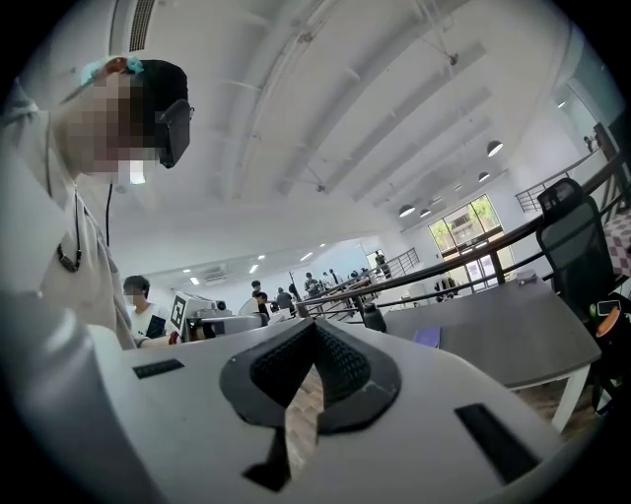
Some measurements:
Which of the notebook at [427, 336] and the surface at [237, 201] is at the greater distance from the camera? The surface at [237, 201].
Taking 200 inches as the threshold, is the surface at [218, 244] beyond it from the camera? nope
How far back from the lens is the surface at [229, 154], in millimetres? The surface at [229, 154] sits about 1724 millimetres away.
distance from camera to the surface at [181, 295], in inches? It's 8.3 inches away.
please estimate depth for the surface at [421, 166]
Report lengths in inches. 150.6 inches, roughly.
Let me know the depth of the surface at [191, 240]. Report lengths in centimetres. I'd say 202.9 centimetres.
